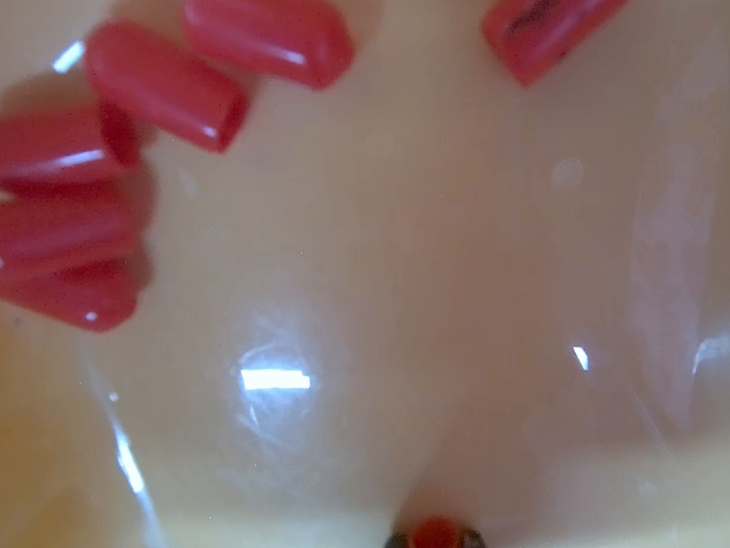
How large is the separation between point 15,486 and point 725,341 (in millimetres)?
113

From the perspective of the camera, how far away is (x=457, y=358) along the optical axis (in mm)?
79

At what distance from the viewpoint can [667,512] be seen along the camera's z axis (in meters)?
0.09

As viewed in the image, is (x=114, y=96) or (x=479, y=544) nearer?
(x=114, y=96)

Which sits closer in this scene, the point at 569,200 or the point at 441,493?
the point at 569,200

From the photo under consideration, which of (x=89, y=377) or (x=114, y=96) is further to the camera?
(x=89, y=377)

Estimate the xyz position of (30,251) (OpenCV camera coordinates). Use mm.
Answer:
(-42, -3, 69)

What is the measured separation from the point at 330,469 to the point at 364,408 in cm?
1.4

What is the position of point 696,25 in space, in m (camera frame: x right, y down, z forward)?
(0.042, -0.029, 0.058)

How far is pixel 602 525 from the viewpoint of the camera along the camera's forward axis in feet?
0.29

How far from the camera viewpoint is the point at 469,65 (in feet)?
0.21

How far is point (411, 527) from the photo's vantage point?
0.09 meters

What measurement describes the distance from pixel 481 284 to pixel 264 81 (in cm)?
4.0

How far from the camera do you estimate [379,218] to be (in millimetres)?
72

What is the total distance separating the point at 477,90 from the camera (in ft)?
0.21

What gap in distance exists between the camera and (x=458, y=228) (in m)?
0.07

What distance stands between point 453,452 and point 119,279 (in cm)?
5.9

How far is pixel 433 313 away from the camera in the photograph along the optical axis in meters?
0.08

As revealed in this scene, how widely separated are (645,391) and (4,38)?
0.10 meters

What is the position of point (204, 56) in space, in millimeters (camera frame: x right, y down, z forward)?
(-19, -25, 65)
